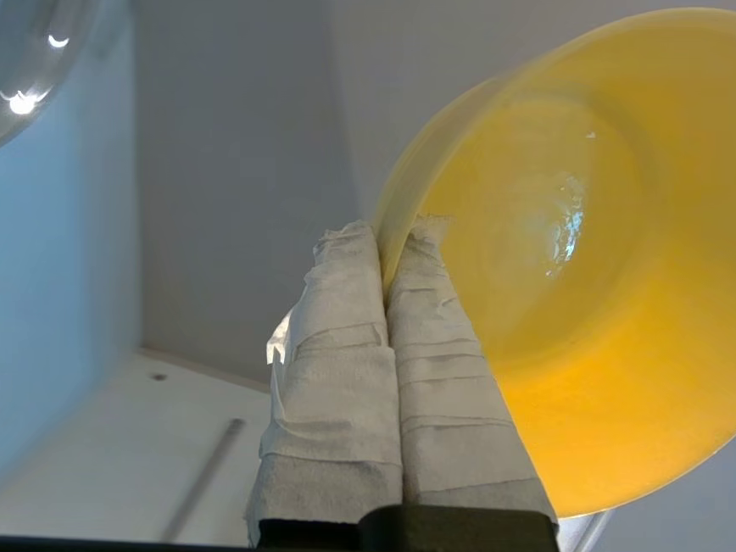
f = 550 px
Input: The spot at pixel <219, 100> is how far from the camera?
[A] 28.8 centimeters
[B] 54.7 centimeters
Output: B
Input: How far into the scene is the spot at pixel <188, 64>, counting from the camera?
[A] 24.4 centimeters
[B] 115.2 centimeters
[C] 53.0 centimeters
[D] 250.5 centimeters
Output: C
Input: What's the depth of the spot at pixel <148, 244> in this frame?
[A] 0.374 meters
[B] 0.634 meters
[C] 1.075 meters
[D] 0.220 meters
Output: B
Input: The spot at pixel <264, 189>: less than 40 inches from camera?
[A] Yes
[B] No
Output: A
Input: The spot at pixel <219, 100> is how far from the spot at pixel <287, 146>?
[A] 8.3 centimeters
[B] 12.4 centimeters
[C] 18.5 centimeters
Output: A
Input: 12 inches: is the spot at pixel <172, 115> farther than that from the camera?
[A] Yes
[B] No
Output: A
